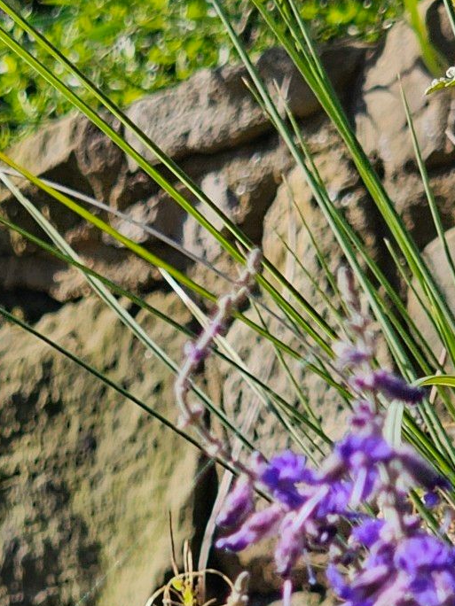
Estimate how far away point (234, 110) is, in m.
2.023
